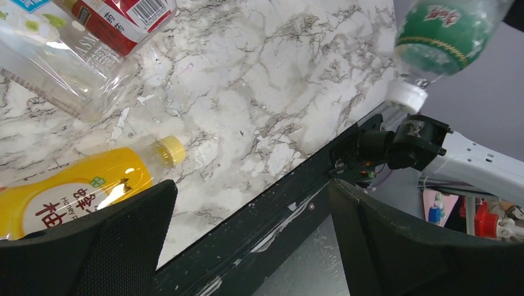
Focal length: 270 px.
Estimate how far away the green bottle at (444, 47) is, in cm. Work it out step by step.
Physical size: about 6.2 cm
Endpoints: (403, 20), (470, 64)
Apparent size = sqrt((470 - 403)^2 + (64 - 20)^2) = 80 px
Distance = focal length * physical size / apparent size = 270 * 6.2 / 80 = 20.9 cm
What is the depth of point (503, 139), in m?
0.624
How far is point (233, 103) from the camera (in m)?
0.348
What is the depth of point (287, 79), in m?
0.407
